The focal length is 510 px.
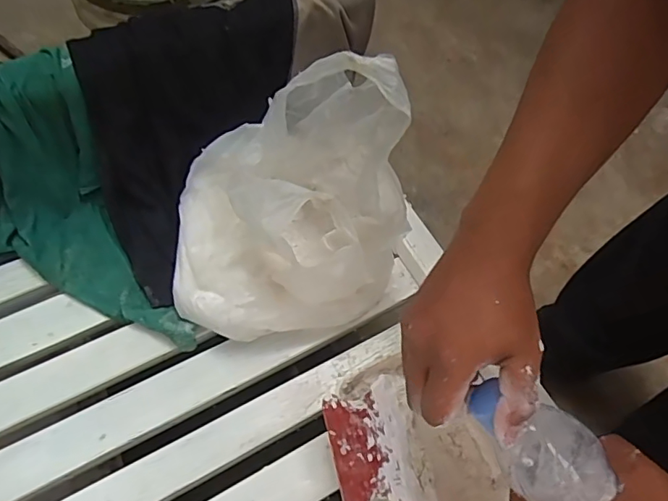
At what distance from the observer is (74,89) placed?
0.535 metres

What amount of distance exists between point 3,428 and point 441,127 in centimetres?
107.4

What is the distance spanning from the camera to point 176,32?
54.7 cm

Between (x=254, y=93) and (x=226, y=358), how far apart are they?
1.025 feet

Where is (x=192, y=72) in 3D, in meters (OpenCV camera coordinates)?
(-0.154, -0.196, 0.563)

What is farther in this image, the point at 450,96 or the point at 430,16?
the point at 430,16

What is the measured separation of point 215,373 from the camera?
0.518 m

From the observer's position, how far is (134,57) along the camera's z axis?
1.732 feet

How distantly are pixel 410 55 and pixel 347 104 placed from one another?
1037mm

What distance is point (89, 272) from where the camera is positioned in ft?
1.863

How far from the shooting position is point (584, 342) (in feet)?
2.320

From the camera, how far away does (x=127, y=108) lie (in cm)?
55.8

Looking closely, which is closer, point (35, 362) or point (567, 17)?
point (567, 17)

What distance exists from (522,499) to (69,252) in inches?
20.00

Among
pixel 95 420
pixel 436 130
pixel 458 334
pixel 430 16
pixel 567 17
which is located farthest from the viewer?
pixel 430 16

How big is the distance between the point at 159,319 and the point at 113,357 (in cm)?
6.0

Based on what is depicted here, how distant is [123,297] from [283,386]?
7.63 inches

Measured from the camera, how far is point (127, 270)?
1.874 ft

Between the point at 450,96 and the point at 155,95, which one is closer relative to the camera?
the point at 155,95

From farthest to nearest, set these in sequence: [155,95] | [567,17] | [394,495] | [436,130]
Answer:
[436,130], [155,95], [394,495], [567,17]

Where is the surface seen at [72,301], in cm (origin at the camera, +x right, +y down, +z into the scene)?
(-28.3, 5.5, 56.0)

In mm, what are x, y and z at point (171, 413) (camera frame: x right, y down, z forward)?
(-159, 160, 503)

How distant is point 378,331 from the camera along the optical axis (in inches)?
21.92
